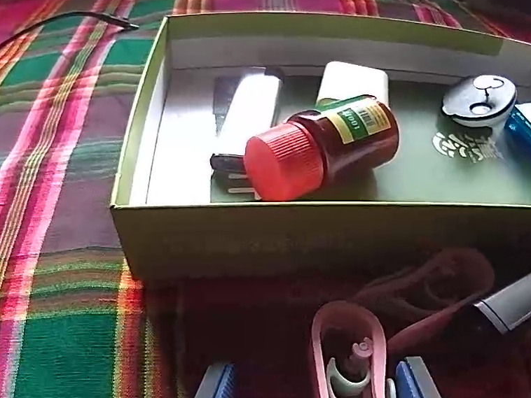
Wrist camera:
| width of the red-capped bottle near (326, 143) | 2.8 cm |
